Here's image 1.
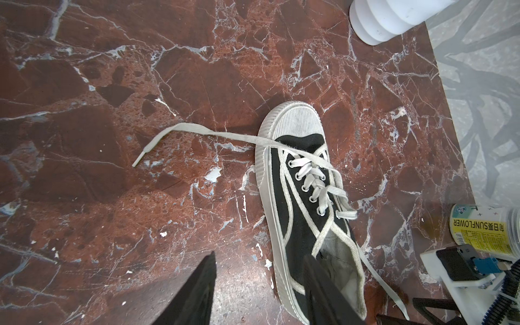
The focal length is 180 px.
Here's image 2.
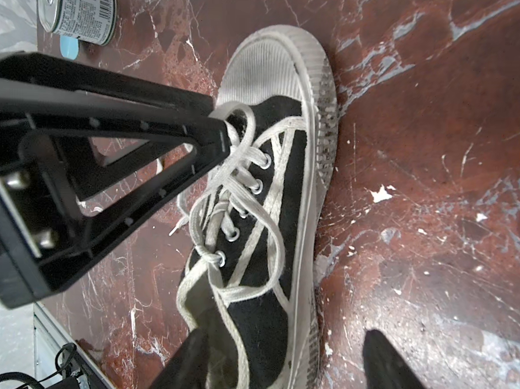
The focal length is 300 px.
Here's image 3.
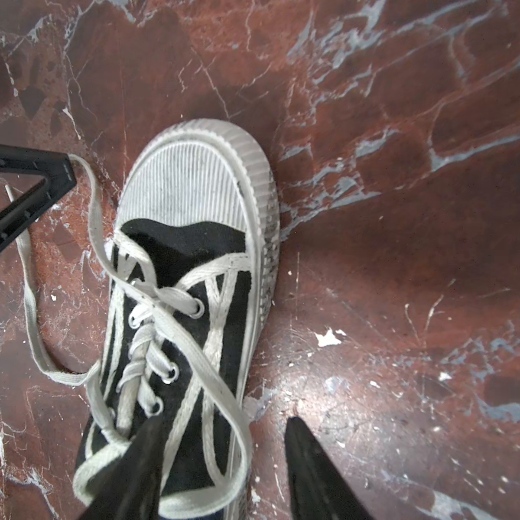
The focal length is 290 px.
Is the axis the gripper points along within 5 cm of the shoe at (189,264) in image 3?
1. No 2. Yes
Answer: 2
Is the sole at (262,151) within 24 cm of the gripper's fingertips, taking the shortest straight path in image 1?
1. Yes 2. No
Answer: 1
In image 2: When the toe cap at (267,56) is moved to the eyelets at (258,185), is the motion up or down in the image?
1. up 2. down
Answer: 2
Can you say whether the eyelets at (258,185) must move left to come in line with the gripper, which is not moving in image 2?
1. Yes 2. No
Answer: 2
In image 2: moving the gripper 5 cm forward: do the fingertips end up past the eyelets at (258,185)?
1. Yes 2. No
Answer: 2
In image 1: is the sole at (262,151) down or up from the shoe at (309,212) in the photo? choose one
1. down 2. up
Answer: 2
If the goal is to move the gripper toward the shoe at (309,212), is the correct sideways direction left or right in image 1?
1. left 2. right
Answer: 2
